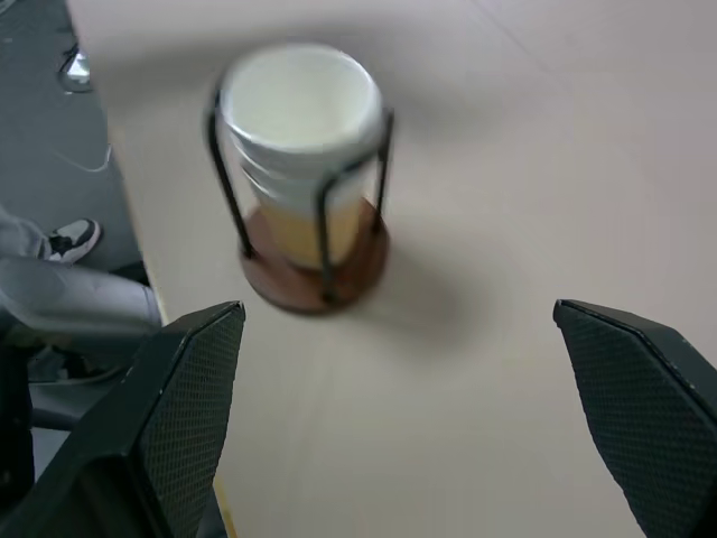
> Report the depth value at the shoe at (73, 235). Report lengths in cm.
About 115.6 centimeters.
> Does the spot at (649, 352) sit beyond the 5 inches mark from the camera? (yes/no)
No.
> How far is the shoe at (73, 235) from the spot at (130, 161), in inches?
About 38.6 inches.
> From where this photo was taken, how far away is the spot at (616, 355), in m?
About 0.080 meters.
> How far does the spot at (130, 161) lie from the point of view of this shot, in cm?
About 35.3 centimeters.
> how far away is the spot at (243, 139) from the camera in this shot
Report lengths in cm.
About 19.6 centimeters.
